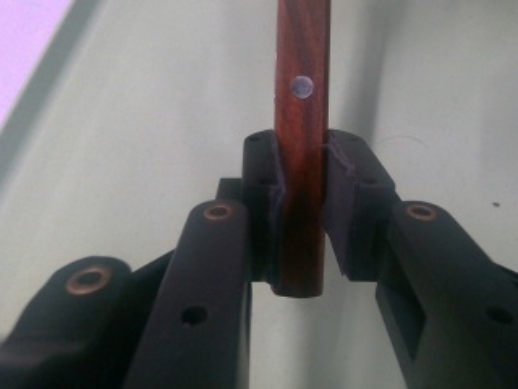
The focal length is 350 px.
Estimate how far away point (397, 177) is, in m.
0.141
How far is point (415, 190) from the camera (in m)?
0.138
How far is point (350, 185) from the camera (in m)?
0.082
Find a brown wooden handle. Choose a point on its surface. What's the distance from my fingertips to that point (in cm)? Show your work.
Where the fingertips would meet: at (292, 179), depth ≈ 10.8 cm
Brown wooden handle: at (301, 93), depth ≈ 8.8 cm
Ahead = object depth - fingertip depth = 8.8 - 10.8 = -2.0 cm
Right of the fingertips ≈ 0.2 cm
Down from the fingertips ≈ -2.1 cm
Straight-line distance = √(ahead² + right² + down²) = √((-2.0)² + 0.2² + (-2.1)²) = 2.9 cm
